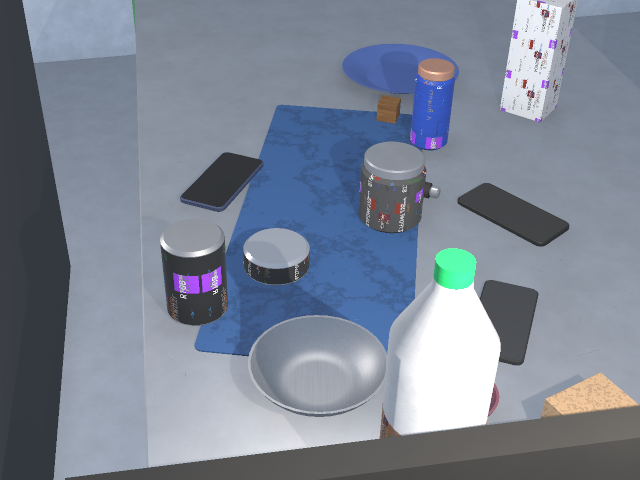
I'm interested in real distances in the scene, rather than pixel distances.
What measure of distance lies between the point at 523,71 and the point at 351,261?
0.525 m

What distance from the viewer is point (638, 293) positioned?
3.665 ft

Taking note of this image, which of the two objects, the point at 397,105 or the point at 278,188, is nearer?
the point at 278,188

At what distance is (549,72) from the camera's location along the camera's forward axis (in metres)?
1.431

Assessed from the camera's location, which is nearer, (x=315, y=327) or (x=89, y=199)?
(x=315, y=327)

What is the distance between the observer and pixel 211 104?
59.54 inches

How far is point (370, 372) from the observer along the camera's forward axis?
3.170 feet

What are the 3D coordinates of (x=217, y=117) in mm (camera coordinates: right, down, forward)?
(-173, -206, 1475)

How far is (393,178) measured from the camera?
45.44 inches

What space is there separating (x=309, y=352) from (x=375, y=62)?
2.644 feet

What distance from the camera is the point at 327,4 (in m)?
1.905

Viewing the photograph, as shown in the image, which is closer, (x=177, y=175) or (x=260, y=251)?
(x=260, y=251)

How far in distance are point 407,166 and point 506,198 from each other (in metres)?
0.198

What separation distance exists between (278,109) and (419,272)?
1.599 ft

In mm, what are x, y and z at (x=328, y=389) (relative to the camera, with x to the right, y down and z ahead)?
(9, 164, 959)

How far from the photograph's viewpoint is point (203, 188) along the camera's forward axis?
1276mm

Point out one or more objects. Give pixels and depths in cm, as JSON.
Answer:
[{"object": "phone", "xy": [513, 214], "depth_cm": 124.2}, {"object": "jar", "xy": [392, 187], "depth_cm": 115.8}]

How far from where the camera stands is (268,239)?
44.53 inches
